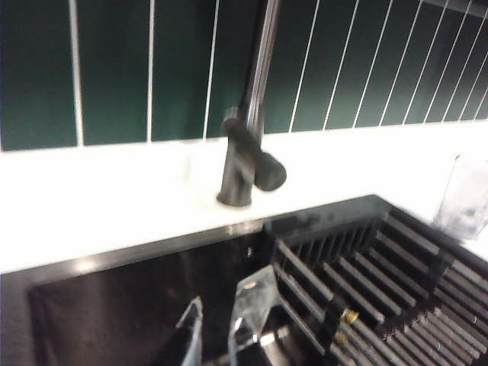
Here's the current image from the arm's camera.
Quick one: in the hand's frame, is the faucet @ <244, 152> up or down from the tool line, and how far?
Shift 2.4 inches down.
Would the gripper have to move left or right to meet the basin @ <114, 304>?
Easy: left.
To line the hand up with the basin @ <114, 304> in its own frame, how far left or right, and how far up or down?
Go 4.8 inches left and 7.2 inches down.
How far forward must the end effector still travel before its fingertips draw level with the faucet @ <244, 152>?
Around 9.8 inches to go.
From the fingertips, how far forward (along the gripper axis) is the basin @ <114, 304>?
Close to 6.7 inches.
